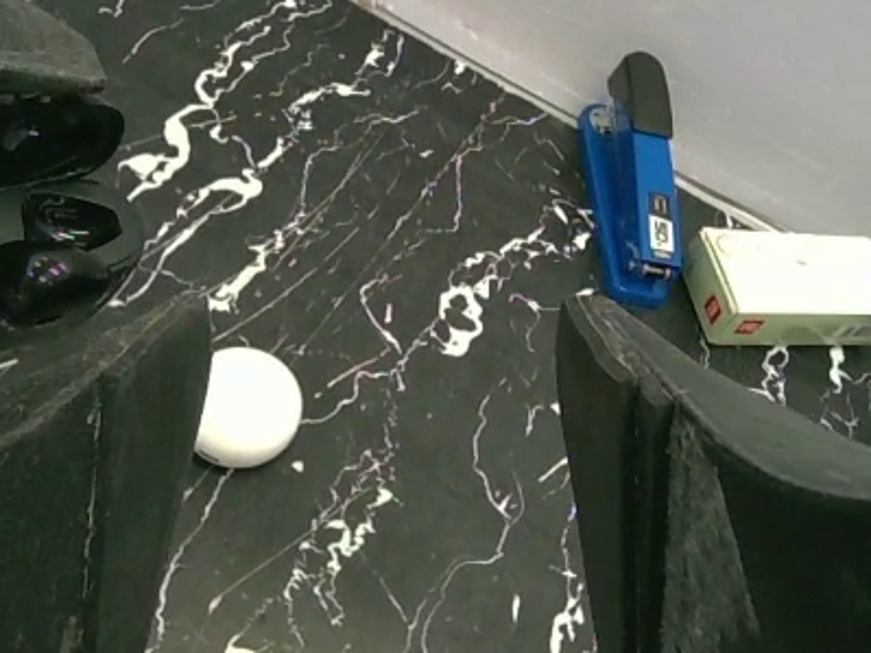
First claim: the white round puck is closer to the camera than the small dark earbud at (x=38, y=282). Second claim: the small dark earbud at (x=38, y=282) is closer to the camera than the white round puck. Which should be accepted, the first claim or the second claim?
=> the second claim
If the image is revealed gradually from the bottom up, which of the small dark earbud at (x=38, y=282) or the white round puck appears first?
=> the white round puck
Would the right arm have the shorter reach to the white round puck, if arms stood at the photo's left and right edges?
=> no
